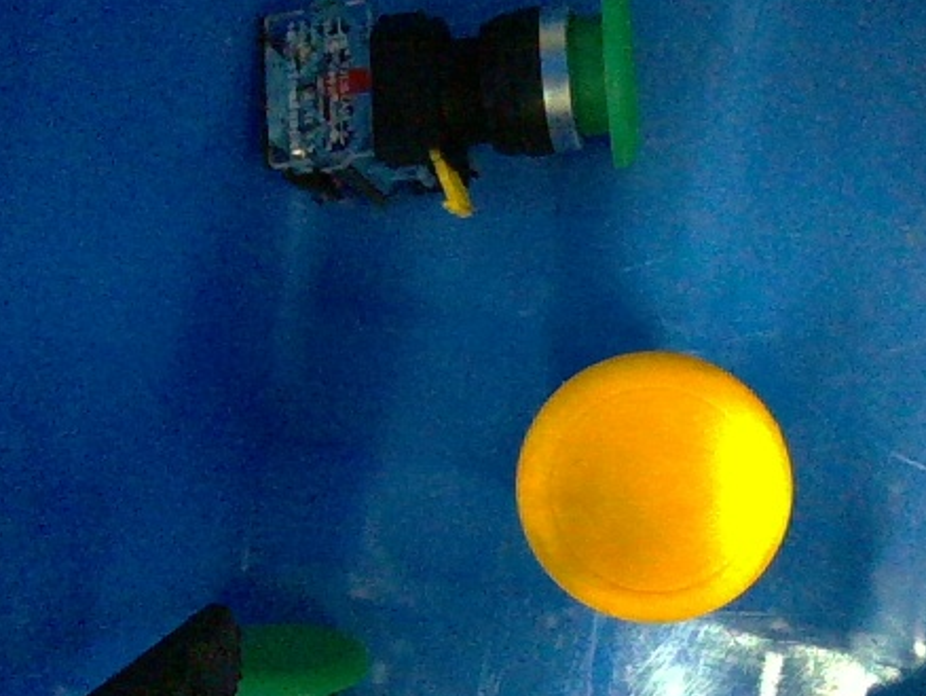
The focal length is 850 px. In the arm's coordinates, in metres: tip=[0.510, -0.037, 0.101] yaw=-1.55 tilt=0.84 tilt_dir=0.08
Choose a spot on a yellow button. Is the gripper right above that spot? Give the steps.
Yellow button: pixel (654, 487)
Spot straight below the gripper: (560, 674)
Offset right in the picture ~ 0.010 m
Offset up in the picture ~ 0.020 m
Picture right, in the arm's axes = (cos(yaw), sin(yaw)) = (cos(-1.55), sin(-1.55)) = (0.021, -1.000)
Picture up, in the arm's axes = (-sin(yaw), cos(yaw)) = (1.000, 0.021)
Move = offset right * picture right + offset up * picture up = 0.010 * (0.021, -1.000) + 0.020 * (1.000, 0.021) = (0.020, -0.010) m
Target = tip + move = (0.510, -0.037) + (0.020, -0.010) = (0.530, -0.047) m
Distance to move = sqrt(0.020**2 + (-0.010)**2) = 0.022 m
Lined up (within 0.02 m)? 0.022 >= 0.02, so no
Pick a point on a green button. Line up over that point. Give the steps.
Green button: pixel (457, 89)
Spot straight below the gripper: (560, 674)
Offset right in the picture ~ -0.021 m
Offset up in the picture ~ 0.107 m
Picture right, in the arm's axes = (cos(yaw), sin(yaw)) = (cos(-1.55), sin(-1.55)) = (0.021, -1.000)
Picture up, in the arm's axes = (-sin(yaw), cos(yaw)) = (1.000, 0.021)
Move = offset right * picture right + offset up * picture up = -0.021 * (0.021, -1.000) + 0.107 * (1.000, 0.021) = (0.107, 0.023) m
Target = tip + move = (0.510, -0.037) + (0.107, 0.023) = (0.617, -0.014) m
Distance to move = sqrt(0.107**2 + 0.023**2) = 0.109 m
Lined up to begin with (within 0.02 m)? 0.109 >= 0.02, so no
